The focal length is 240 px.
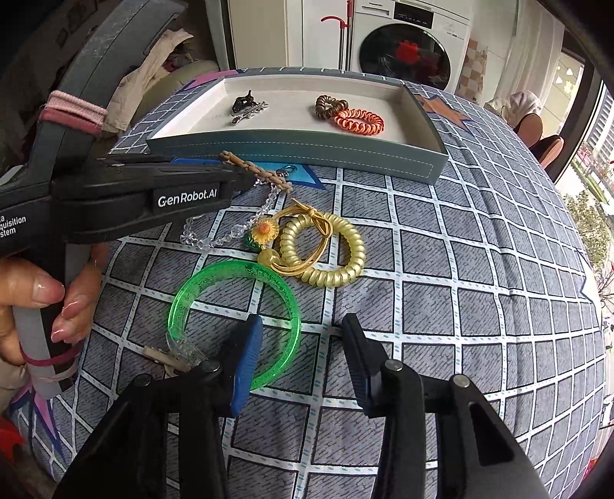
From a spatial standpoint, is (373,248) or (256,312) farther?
(373,248)

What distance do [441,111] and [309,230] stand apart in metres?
0.37

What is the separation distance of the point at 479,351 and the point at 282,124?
0.925 ft

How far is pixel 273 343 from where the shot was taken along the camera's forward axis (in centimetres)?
12.5

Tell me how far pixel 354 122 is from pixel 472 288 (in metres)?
0.20

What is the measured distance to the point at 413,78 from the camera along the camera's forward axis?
87.1 centimetres

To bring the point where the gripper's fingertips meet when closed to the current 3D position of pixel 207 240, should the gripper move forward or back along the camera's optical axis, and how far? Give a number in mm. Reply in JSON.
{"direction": "forward", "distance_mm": 31}

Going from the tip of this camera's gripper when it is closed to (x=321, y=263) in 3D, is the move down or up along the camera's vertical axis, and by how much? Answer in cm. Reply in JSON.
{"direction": "up", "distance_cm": 3.5}

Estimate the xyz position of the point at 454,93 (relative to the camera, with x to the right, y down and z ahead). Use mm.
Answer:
(877, -963, 863)

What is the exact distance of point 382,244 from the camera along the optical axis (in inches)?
6.16

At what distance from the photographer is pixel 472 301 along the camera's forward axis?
0.13m

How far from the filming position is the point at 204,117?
0.27 meters

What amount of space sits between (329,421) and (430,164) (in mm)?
204

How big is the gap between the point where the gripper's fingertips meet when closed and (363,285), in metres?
0.05

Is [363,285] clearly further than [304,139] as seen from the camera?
No

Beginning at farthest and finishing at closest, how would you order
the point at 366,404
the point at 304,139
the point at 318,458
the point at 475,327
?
the point at 304,139, the point at 475,327, the point at 318,458, the point at 366,404

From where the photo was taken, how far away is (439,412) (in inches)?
2.43

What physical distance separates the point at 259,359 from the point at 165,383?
6.1 centimetres

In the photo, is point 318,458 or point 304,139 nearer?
point 318,458

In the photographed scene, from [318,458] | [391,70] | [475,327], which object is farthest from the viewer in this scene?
[391,70]

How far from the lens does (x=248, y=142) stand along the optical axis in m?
0.18

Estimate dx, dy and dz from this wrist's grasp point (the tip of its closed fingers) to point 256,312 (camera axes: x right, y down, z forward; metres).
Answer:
(-0.027, -0.007, 0.005)

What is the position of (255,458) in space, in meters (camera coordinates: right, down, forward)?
(-0.024, 0.105, 0.092)

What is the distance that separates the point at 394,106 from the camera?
10.97 inches

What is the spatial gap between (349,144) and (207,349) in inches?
7.09

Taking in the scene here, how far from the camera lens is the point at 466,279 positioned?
140 mm

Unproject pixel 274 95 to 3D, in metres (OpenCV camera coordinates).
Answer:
(-0.038, -0.249, 0.289)
